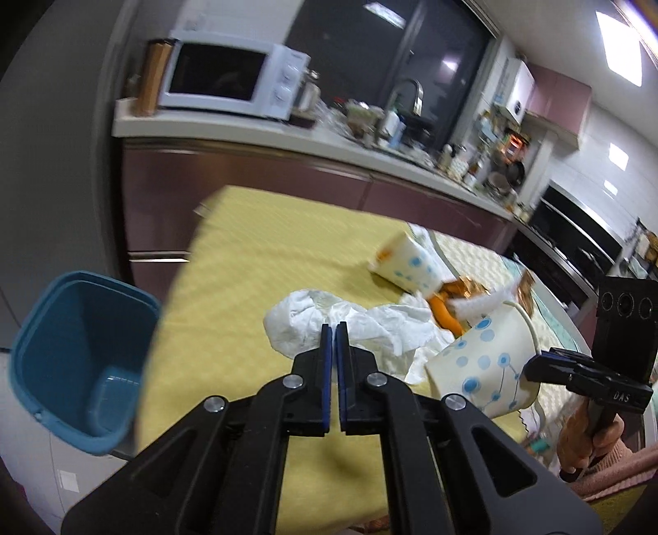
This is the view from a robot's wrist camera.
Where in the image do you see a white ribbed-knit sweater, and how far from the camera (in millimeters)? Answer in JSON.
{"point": null, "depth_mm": null}
Find the depth of the yellow worktop near <247, 264>. Measure in millimeters. Answer in JSON.
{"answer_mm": 265}
